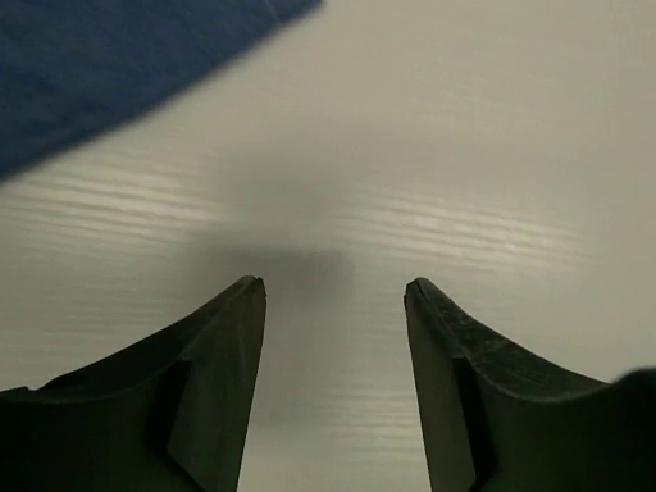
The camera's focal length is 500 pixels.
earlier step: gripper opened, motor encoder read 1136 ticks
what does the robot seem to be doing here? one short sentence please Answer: the open gripper is over a pale surface near a piece of blue fabric, maybe about to handle it, but the exact task isn't clear.
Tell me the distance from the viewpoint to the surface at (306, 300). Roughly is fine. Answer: 17 centimetres
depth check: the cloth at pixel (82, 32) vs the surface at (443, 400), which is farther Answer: The cloth at pixel (82, 32)
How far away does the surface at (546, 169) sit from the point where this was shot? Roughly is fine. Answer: 18 centimetres
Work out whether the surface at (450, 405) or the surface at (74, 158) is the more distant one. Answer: The surface at (74, 158)
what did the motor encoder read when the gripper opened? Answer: 1136 ticks
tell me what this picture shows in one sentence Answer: two dark gripper fingers are held apart over a pale, shiny surface, with part of a dark blue cloth in the top left corner.
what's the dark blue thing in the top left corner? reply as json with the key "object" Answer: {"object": "cloth"}
